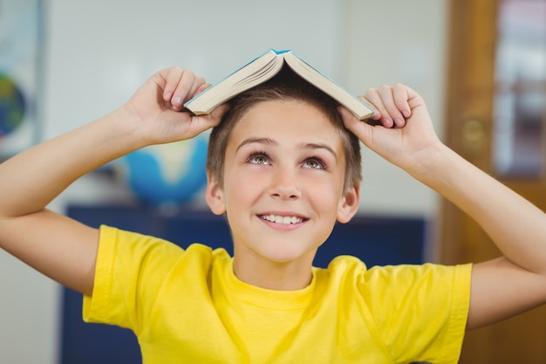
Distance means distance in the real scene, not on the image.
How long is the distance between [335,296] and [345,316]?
0.04 meters

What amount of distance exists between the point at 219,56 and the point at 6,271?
1318mm

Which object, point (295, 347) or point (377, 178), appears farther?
point (377, 178)

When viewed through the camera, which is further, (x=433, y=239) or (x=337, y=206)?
(x=433, y=239)

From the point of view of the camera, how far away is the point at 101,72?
293 cm

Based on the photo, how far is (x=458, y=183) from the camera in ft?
3.59

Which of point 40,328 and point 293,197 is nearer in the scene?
point 293,197

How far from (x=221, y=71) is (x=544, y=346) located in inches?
75.3

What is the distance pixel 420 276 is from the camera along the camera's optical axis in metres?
1.12

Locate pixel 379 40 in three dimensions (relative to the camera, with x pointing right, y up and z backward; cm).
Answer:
(52, 68, -321)

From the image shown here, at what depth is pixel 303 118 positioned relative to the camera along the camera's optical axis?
110 cm

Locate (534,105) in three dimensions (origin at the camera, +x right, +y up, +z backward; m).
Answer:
(1.21, 0.35, -3.06)

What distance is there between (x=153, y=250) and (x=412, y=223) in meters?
1.69

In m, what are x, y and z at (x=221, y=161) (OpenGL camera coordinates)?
(-0.09, 0.04, -1.18)

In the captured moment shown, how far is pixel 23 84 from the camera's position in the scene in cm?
286

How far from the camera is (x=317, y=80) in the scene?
1.03 metres

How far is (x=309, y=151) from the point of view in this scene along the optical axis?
109cm

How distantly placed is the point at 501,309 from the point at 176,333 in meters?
0.53

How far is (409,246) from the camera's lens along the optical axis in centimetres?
266

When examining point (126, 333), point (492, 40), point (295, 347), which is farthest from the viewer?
point (492, 40)

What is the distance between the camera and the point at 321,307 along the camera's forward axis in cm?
110

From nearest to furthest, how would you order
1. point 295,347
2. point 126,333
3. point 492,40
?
point 295,347, point 126,333, point 492,40

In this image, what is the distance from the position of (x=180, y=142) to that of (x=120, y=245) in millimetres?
1499
